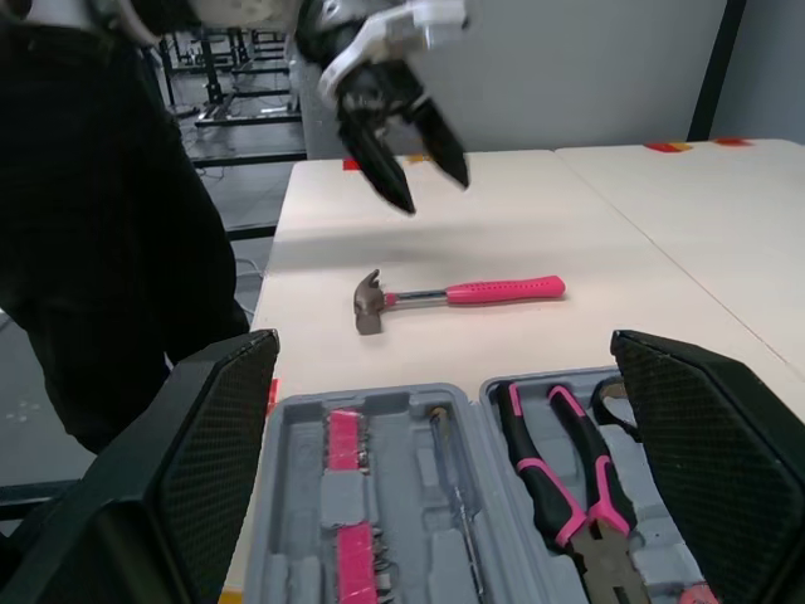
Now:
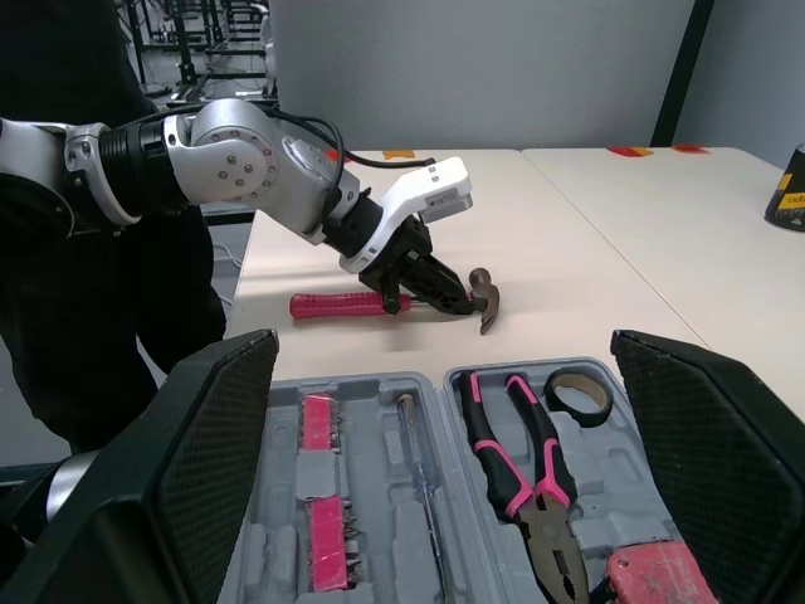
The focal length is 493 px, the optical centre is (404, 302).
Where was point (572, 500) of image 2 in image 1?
[632, 526]
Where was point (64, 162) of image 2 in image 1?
moved
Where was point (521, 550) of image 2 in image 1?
[576, 586]
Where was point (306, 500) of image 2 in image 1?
[332, 527]
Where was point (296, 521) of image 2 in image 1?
[321, 551]
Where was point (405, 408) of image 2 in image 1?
[439, 423]
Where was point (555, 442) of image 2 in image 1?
[607, 460]
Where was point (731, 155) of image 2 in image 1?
[777, 147]
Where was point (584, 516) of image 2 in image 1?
[646, 545]
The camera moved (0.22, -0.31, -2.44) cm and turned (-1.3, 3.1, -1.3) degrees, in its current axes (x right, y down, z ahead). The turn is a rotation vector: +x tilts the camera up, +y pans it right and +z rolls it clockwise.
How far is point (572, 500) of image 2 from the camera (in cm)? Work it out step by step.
In image 1: (632, 526)
Lens distortion: small
Without the rotation = (632, 526) rotated by (1.3, -3.1, 1.3) degrees = (594, 512)
Shift in x = 594 − 572 = 22 px
Pixels from centre = 594 − 404 = 190 px
Depth = (focal length × move right − pixels from centre × move ahead) / shift = (493 × 0.22 − 190 × (-2.44)) / 22 = (108.46 − (-463.6)) / 22 = 572.06 / 22 = 26.0 cm
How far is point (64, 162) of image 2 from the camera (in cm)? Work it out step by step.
In image 1: it moved, so can't triangulate
Depth by eye ≈ 29.5 cm
